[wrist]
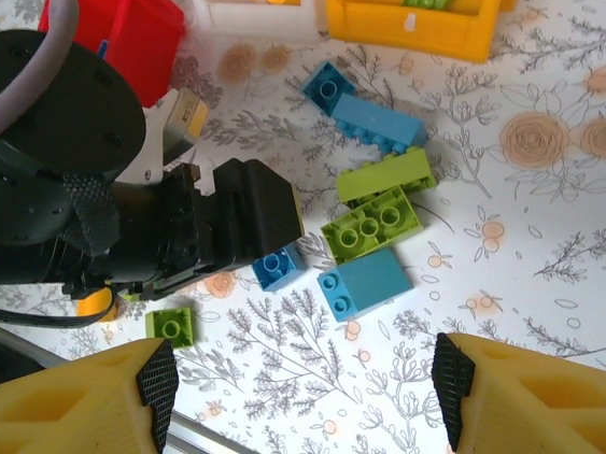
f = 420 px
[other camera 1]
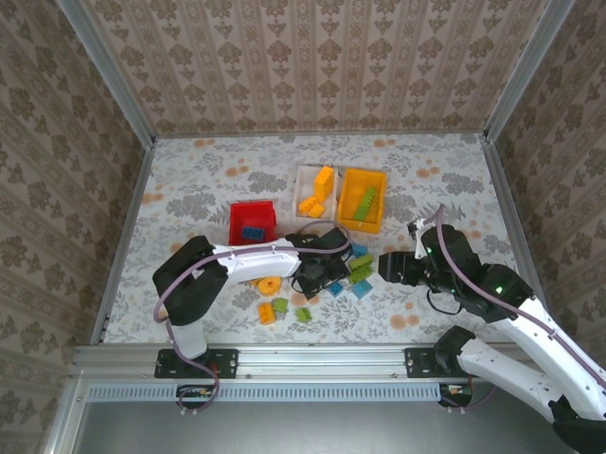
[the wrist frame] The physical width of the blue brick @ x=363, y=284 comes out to 0.032 m.
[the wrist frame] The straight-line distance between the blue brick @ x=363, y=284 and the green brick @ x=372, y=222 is 0.045 m.
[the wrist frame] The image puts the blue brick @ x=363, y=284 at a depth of 0.272 m.
